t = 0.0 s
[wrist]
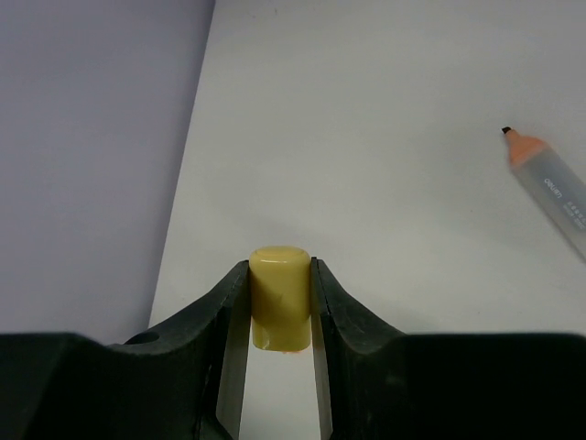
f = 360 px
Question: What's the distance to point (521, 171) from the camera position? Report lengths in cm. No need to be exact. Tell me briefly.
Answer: 24cm from the camera.

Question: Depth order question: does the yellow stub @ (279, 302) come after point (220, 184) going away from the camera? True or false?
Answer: false

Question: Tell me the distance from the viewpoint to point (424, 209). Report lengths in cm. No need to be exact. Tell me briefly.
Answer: Approximately 29cm.

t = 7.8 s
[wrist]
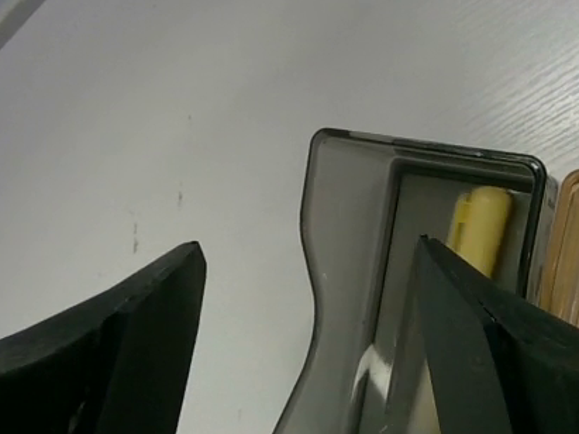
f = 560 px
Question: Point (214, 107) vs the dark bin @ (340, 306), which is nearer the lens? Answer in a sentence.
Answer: The dark bin @ (340, 306) is closer.

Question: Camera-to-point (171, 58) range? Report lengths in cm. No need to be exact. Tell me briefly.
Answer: Estimated at 33cm.

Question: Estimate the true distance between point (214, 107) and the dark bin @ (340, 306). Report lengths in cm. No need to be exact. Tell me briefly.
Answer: Around 14cm, point to point.

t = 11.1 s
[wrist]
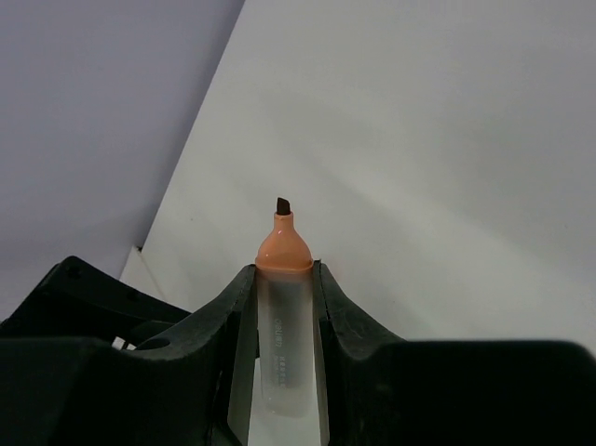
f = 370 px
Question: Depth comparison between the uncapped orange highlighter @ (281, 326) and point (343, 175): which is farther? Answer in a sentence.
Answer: Point (343, 175) is further.

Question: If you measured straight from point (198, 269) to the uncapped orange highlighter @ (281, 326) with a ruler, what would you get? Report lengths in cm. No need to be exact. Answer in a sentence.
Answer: They're about 37cm apart.

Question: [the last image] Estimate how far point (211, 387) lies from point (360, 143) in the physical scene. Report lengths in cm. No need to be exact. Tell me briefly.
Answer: Estimated: 30cm.

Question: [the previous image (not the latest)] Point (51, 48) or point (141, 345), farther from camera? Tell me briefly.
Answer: point (51, 48)

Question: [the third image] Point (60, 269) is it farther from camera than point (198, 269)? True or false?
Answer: false

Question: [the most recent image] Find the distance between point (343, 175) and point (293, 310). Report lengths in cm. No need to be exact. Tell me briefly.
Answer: roughly 22cm

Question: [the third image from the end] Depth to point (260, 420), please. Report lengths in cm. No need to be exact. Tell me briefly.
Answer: 39cm or so.

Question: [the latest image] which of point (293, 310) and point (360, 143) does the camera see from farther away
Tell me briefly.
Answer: point (360, 143)

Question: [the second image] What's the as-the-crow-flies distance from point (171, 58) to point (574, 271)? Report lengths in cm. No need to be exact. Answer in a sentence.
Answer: My estimate is 24cm.

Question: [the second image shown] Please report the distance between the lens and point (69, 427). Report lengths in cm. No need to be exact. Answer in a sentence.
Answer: That's 8cm.

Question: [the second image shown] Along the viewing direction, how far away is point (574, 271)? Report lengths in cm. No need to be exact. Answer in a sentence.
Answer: It's about 20cm away.

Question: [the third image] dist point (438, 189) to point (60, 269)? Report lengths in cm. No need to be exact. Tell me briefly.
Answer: ~25cm

